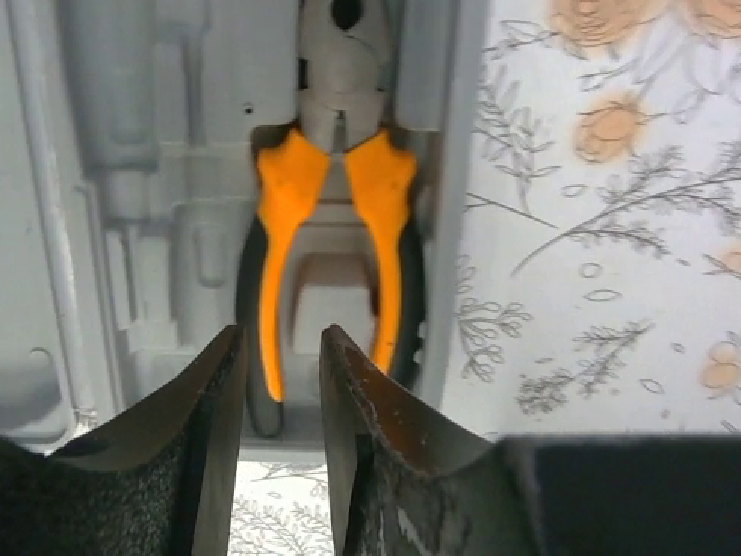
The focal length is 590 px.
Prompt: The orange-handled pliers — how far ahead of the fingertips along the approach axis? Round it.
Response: 0.07 meters

